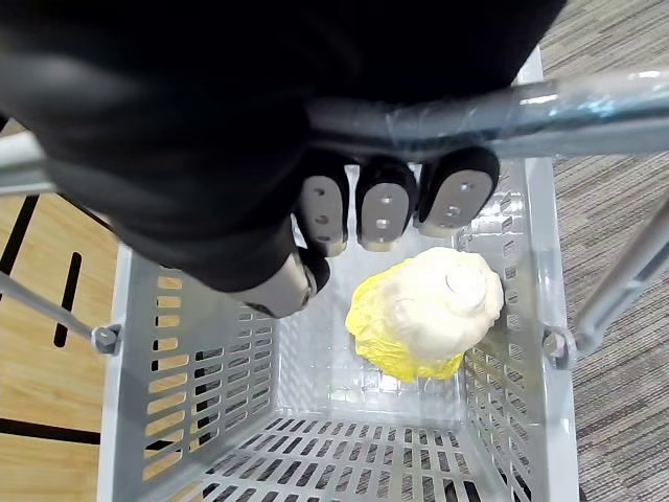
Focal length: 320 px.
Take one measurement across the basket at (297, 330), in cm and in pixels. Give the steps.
Real size ≈ 23.6 cm
Endpoints: (123, 330), (543, 330)
Size in pixels = 543 - 123 = 420 px
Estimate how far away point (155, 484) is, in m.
0.22
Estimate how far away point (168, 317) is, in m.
0.23
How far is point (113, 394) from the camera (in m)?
0.20
